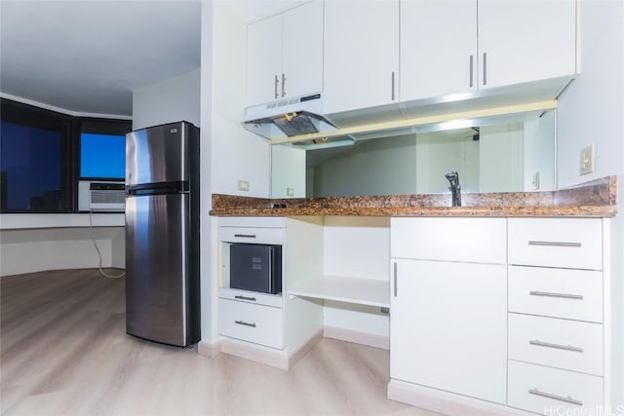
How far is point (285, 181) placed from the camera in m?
2.34

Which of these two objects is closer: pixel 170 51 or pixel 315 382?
pixel 315 382

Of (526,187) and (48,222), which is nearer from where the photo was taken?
(526,187)

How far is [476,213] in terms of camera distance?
3.88 feet

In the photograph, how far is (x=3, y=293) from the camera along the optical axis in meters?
3.14

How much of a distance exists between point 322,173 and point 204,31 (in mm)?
1229

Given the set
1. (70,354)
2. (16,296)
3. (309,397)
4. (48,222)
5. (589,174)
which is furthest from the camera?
(48,222)

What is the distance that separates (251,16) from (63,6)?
4.27 ft

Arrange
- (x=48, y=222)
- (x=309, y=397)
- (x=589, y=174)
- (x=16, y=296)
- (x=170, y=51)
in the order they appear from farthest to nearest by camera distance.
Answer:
1. (x=48, y=222)
2. (x=16, y=296)
3. (x=170, y=51)
4. (x=309, y=397)
5. (x=589, y=174)

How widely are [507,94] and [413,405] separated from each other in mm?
1602

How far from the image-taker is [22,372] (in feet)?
5.28

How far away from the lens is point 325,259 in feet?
6.95

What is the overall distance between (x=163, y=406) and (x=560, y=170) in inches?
89.4

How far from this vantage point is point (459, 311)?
1.23m

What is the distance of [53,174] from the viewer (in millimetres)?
3762

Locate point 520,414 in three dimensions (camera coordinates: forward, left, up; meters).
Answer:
(1.14, -0.82, -0.82)

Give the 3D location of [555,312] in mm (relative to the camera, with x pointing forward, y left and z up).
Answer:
(1082, -917, -393)

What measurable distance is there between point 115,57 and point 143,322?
240cm

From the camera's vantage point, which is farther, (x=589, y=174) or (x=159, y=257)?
(x=159, y=257)

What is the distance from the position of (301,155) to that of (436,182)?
1.02 meters

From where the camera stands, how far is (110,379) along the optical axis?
1.54 m

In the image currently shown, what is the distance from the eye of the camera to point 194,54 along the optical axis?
265 centimetres

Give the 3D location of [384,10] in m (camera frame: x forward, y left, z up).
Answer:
(1.67, -0.42, 1.15)
